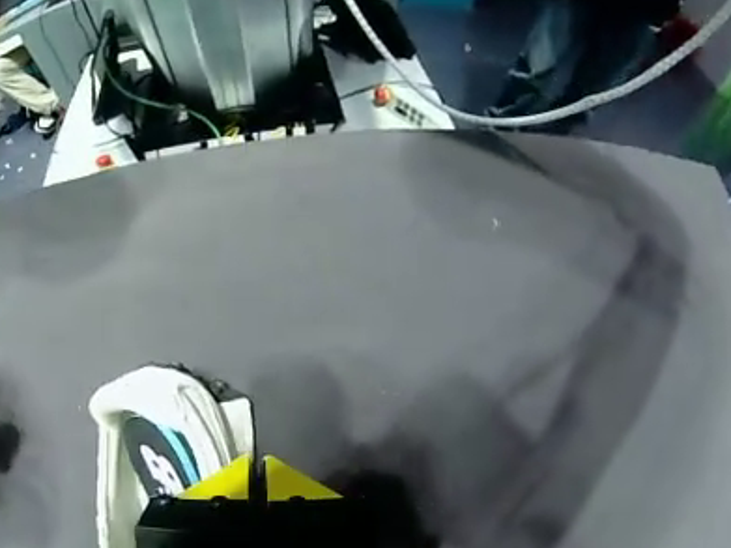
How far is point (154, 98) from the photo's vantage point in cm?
65.9

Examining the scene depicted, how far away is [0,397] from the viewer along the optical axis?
0.769 feet

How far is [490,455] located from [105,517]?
27.3 cm

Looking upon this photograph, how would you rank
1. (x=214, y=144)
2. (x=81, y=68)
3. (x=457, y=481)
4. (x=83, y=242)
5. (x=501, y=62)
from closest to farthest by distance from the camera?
(x=457, y=481)
(x=83, y=242)
(x=214, y=144)
(x=81, y=68)
(x=501, y=62)

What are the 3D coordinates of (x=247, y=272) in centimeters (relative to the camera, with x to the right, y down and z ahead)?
(-9.7, -0.2, 31.7)

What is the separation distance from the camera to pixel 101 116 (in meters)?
0.654

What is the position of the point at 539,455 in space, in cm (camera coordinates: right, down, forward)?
(15.2, 14.1, 28.2)

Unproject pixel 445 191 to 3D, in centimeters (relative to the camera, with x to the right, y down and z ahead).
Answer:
(8.0, -8.0, 37.5)

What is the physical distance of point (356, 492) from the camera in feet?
0.838

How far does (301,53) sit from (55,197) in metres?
0.537

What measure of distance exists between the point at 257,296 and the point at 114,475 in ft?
0.580

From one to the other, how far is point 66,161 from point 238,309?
24.91 inches

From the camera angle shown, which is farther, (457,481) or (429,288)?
(429,288)

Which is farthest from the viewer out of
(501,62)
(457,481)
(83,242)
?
(501,62)

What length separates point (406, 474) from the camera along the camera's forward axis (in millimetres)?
265

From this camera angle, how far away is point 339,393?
28.5 centimetres

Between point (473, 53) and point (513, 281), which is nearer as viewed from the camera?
point (513, 281)

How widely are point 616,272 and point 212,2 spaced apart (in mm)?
637

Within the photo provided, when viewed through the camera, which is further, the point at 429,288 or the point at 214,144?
the point at 214,144

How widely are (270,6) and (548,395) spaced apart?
660mm

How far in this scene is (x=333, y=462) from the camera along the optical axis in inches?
10.35

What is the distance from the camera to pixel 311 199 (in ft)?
1.162

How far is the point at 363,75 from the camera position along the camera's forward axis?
764 mm
